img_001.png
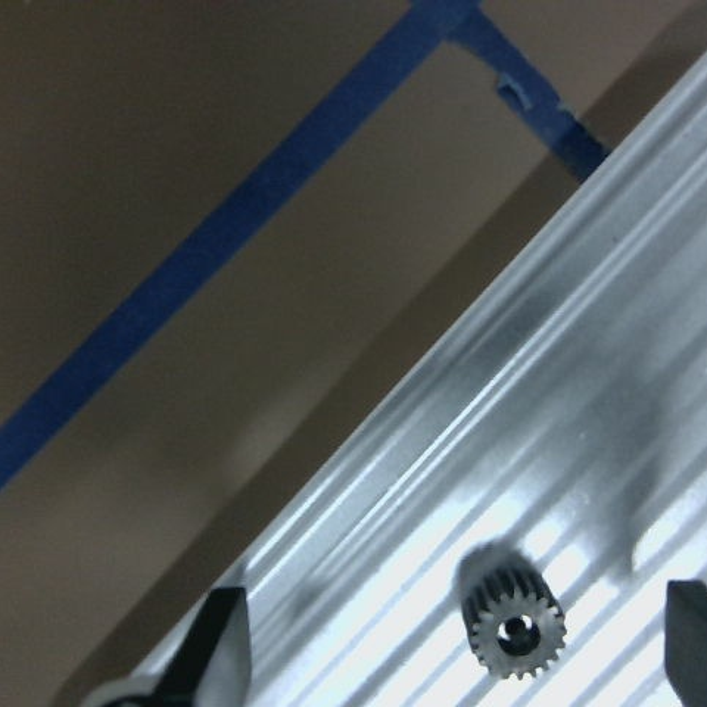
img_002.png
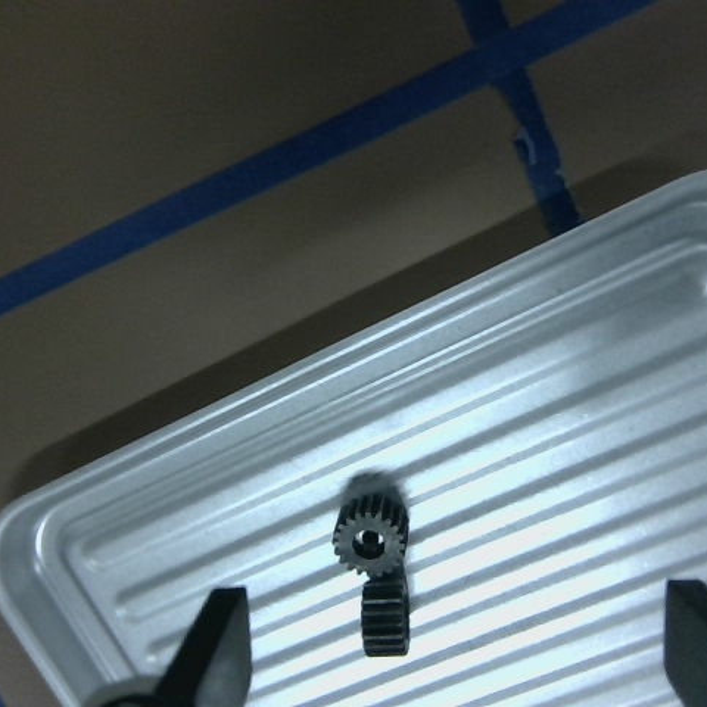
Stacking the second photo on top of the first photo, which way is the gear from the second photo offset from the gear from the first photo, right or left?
Left

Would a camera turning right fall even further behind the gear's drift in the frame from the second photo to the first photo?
No

